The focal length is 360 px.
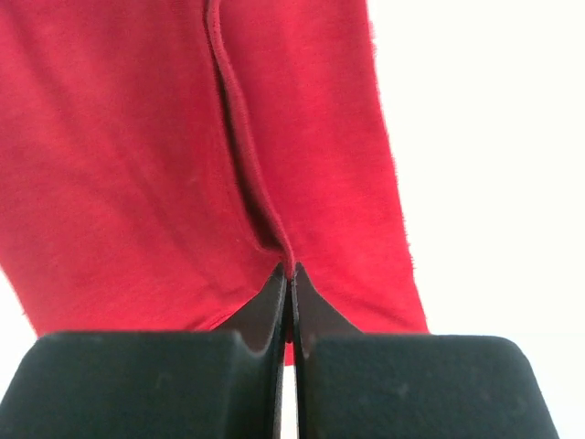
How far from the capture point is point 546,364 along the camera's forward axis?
0.312 m

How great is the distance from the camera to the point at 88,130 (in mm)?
175

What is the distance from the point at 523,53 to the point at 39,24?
258 mm

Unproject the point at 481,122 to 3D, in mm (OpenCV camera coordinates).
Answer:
(118, -64, 223)

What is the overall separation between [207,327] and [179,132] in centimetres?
11.4

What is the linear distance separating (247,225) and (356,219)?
66 mm

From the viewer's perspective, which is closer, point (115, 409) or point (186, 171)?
point (115, 409)

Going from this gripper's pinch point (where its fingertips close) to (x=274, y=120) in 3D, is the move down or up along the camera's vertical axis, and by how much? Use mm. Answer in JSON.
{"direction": "up", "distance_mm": 74}

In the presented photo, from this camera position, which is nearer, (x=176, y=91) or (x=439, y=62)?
(x=176, y=91)

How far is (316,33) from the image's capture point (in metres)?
0.181

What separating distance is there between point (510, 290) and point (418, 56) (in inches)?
7.47

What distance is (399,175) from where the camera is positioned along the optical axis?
0.225 metres

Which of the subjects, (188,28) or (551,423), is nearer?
(551,423)

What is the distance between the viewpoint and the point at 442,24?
19.9 cm

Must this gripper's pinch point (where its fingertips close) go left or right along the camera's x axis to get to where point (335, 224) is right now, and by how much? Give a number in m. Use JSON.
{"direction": "right", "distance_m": 0.026}

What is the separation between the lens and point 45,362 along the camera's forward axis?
1.25 inches

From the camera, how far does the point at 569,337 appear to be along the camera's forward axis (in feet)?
1.004

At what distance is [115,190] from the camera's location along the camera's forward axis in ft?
0.613

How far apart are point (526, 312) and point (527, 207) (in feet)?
0.302

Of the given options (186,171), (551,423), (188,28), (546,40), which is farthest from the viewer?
(546,40)

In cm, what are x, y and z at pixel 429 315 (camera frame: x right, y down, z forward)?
(10.2, 6.8, 26.7)

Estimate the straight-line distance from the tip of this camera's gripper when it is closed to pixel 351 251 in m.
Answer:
0.081

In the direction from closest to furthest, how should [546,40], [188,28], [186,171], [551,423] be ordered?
[551,423], [188,28], [186,171], [546,40]

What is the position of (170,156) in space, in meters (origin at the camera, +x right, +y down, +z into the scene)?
(-0.064, -0.035, 0.187)

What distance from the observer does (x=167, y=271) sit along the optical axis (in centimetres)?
20.6

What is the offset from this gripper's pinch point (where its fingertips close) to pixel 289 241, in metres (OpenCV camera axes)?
(-0.001, -0.009, 0.060)

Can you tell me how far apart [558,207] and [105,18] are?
0.304 m
